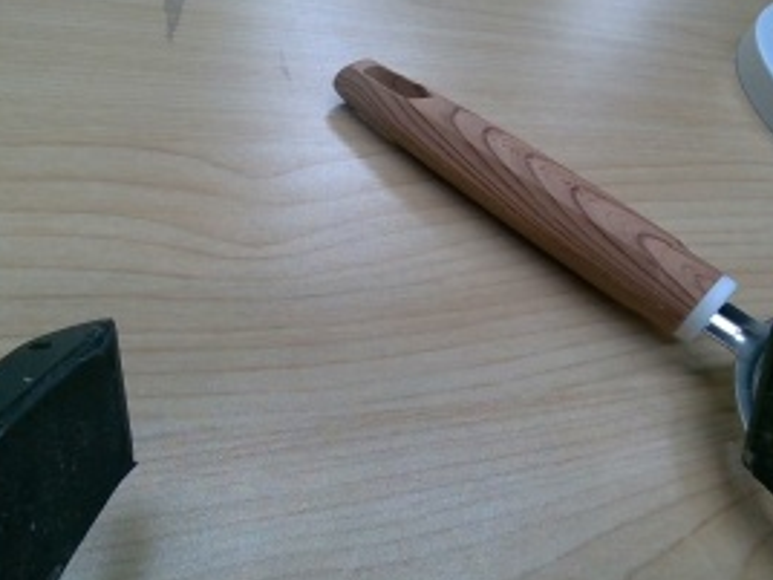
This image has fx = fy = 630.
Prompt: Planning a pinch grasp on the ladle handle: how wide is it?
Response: 2.0 centimeters

